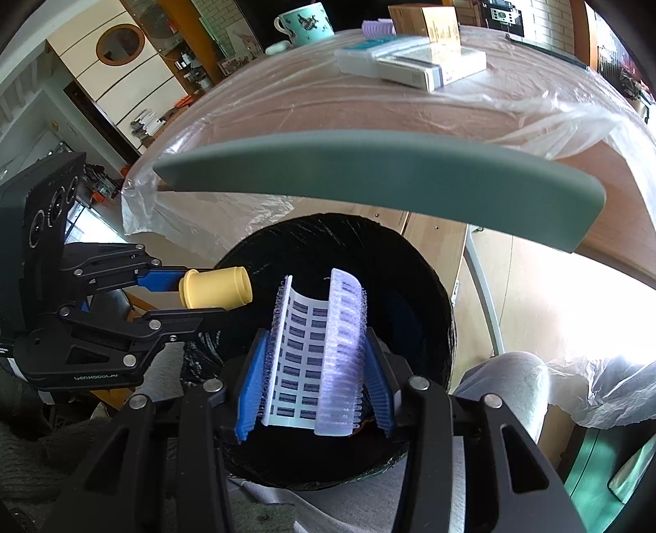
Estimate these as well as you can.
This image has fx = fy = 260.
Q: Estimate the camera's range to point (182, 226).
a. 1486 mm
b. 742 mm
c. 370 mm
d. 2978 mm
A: c
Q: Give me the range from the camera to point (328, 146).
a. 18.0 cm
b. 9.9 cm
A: b
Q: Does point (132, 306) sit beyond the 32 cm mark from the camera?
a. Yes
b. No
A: a
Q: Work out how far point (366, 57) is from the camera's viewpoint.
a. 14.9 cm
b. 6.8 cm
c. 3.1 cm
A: a
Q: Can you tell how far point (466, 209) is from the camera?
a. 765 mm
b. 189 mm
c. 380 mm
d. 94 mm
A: d
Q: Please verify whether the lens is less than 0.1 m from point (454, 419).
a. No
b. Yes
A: b
